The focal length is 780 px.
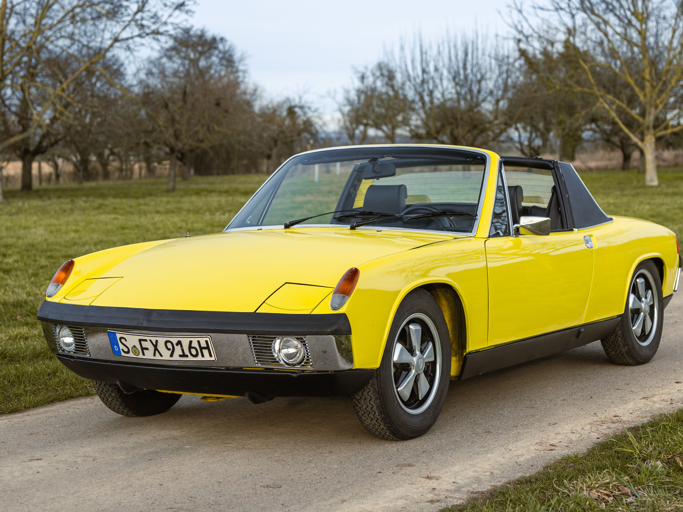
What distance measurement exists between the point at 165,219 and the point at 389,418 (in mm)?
17169

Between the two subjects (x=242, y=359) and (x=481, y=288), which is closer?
(x=242, y=359)

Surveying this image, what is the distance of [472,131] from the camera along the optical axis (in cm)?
3526

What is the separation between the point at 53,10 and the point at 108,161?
41289 mm

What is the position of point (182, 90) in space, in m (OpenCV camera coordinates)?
(-8.35, -8.71, 41.16)

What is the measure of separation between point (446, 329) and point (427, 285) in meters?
0.26

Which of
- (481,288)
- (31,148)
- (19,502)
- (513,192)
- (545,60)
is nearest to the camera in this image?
(19,502)

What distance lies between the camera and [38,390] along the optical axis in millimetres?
5333

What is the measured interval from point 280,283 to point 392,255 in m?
0.56

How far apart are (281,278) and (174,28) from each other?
988 inches

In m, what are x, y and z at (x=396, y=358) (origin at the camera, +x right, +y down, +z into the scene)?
(0.27, 0.50, 3.80)

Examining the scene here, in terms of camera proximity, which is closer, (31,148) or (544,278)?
(544,278)

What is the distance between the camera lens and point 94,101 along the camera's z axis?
95.0 feet

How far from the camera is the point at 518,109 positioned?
113ft

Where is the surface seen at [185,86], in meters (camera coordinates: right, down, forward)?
(-8.13, -8.83, 40.75)

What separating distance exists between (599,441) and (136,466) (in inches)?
88.9

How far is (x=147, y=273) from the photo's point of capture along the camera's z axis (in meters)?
4.00

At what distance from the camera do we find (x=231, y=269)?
385 cm

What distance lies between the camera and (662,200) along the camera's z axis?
24.8 meters

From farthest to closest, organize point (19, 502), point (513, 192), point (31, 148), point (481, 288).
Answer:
1. point (31, 148)
2. point (513, 192)
3. point (481, 288)
4. point (19, 502)

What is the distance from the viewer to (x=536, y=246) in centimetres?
474

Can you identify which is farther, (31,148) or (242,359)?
(31,148)

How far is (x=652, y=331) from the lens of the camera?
19.2 ft
